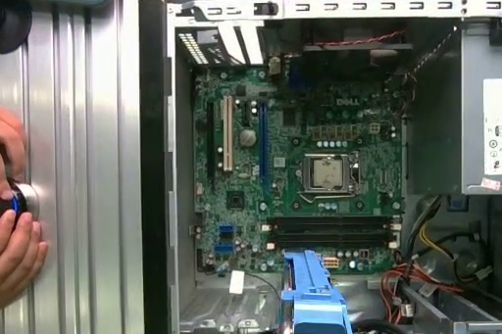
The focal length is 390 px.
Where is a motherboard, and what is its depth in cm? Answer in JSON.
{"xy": [298, 159], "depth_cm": 45.9}
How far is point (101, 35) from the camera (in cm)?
47.5
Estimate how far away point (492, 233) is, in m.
0.456
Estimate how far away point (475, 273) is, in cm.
45.6
